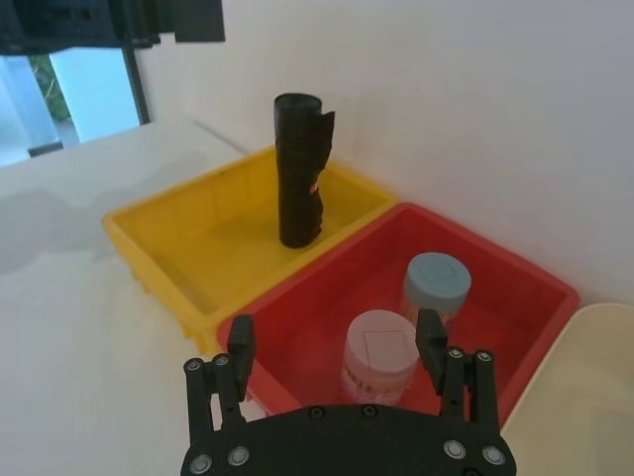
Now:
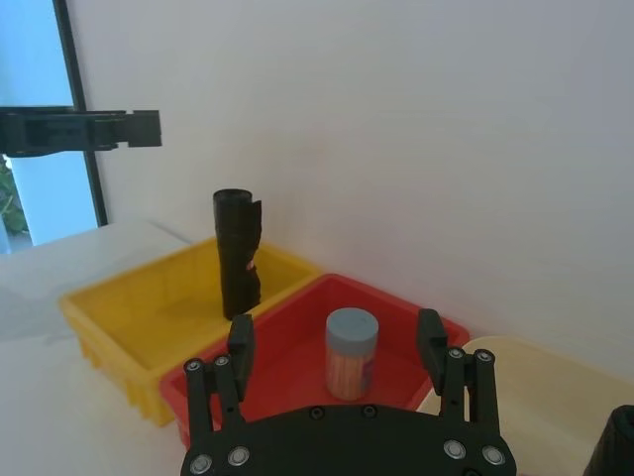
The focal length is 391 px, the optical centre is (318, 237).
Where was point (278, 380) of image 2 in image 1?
[343, 323]
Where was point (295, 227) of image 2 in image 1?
[366, 142]
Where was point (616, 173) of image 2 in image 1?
out of view
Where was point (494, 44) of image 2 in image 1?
out of view
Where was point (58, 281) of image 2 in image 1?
[102, 188]
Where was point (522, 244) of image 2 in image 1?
out of view
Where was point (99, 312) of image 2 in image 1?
[146, 231]
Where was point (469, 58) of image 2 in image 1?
out of view
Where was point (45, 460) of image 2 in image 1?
[102, 387]
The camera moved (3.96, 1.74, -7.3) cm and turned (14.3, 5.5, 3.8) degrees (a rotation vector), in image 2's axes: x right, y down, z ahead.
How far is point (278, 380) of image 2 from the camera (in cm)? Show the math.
In image 1: (343, 323)
Lens distortion: small
With the camera's turn undone = (343, 323) rotated by (-14.3, -5.5, -3.8) degrees = (315, 433)
Parallax in y = 433 − 380 = 53 px
Pixels from centre = 433 − 237 = 196 px
Depth = (focal length × move down − pixels from centre × move ahead) ÷ parallax = (391 × 1.74 − 196 × (-7.3)) ÷ 53 = (680.34 − (-1430.8)) ÷ 53 = 2111.14 ÷ 53 = 39.8 cm
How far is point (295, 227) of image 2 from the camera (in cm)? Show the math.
In image 1: (366, 142)
Lens distortion: small
With the camera's turn undone = (366, 142) rotated by (-14.3, -5.5, -3.8) degrees = (324, 240)
Parallax in x = 324 − 295 = 29 px
Pixels from centre = 324 − 318 = 6 px
Depth = (focal length × move right − pixels from centre × move ahead) ÷ parallax = (391 × 3.96 − 6 × (-7.3)) ÷ 29 = (1548.36 − (-43.8)) ÷ 29 = 1592.16 ÷ 29 = 54.9 cm
